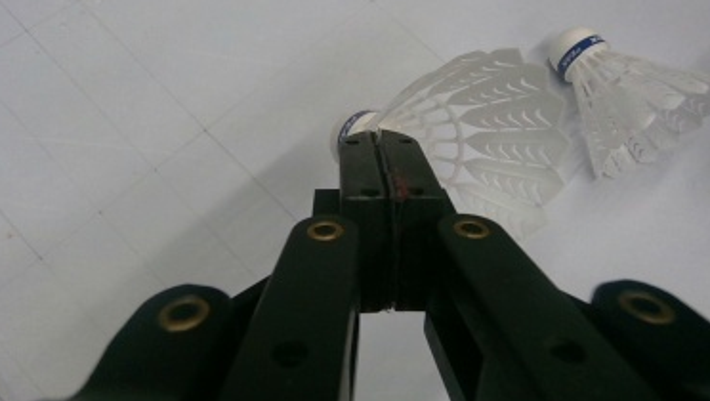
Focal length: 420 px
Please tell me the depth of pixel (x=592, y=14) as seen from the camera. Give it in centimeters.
32.6 cm
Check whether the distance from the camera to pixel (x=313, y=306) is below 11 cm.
Yes
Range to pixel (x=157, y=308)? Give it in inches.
2.5 in
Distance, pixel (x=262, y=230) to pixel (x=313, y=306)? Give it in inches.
6.9 in
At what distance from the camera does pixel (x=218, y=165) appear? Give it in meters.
0.241 m
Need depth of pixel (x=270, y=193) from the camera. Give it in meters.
0.246 m
